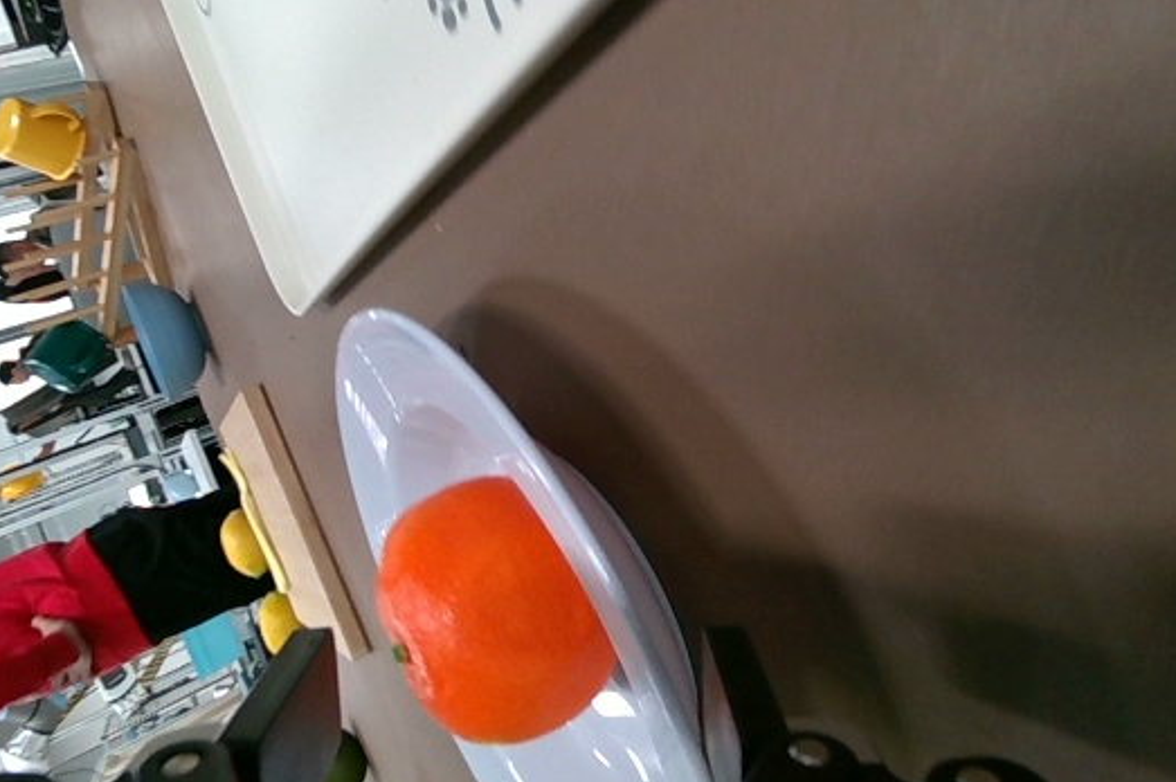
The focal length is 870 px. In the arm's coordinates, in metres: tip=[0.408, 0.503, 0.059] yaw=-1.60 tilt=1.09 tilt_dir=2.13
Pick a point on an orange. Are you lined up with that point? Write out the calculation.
Orange: pixel (493, 610)
Where the gripper would land, going straight down: (611, 608)
Error right in the image ≈ -0.042 m
Error up in the image ≈ -0.042 m
Image right, in the arm's axes = (cos(yaw), sin(yaw)) = (cos(-1.60), sin(-1.60)) = (-0.029, -1.000)
Image up, in the arm's axes = (-sin(yaw), cos(yaw)) = (1.000, -0.029)
Move = error right * image right + error up * image up = -0.042 * (-0.029, -1.000) + (-0.042) * (1.000, -0.029) = (-0.041, 0.043) m
Goal = tip + move = (0.408, 0.503) + (-0.041, 0.043) = (0.367, 0.546) m
Distance to move = sqrt((-0.041)^2 + 0.043^2) = 0.059 m
Lined up (within 0.02 m)? 0.059 >= 0.02, so no
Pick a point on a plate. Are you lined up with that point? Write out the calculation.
Plate: pixel (414, 419)
Where the gripper would land, going straight down: (611, 608)
Error right in the image ≈ -0.121 m
Error up in the image ≈ -0.042 m (measured parallel to the ground, though from here the point appears above the landing spot)
Image right, in the arm's axes = (cos(yaw), sin(yaw)) = (cos(-1.60), sin(-1.60)) = (-0.029, -1.000)
Image up, in the arm's axes = (-sin(yaw), cos(yaw)) = (1.000, -0.029)
Move = error right * image right + error up * image up = -0.121 * (-0.029, -1.000) + (-0.042) * (1.000, -0.029) = (-0.038, 0.122) m
Goal = tip + move = (0.408, 0.503) + (-0.038, 0.122) = (0.370, 0.625) m
Distance to move = sqrt((-0.038)^2 + 0.122^2) = 0.128 m
Lined up (within 0.02 m)? 0.128 >= 0.02, so no
